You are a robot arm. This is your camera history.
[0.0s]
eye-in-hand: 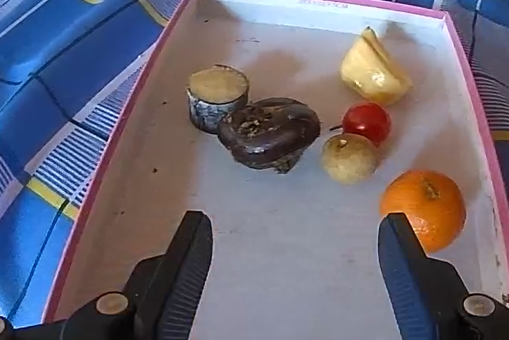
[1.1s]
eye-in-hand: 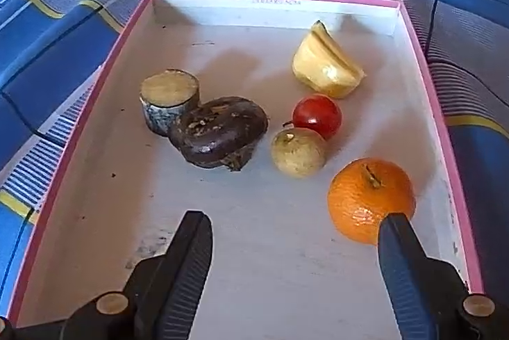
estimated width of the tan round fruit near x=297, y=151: 28 mm
